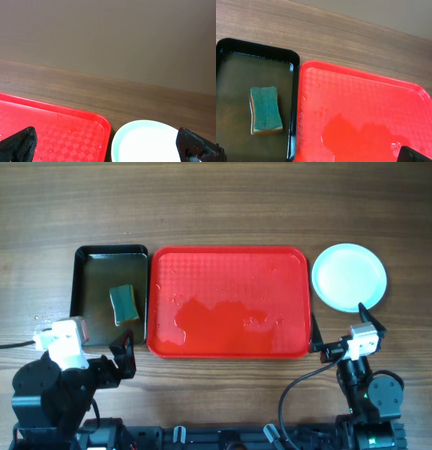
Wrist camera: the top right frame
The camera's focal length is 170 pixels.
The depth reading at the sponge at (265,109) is 33.8 centimeters.
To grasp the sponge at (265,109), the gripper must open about 5.3 centimeters.
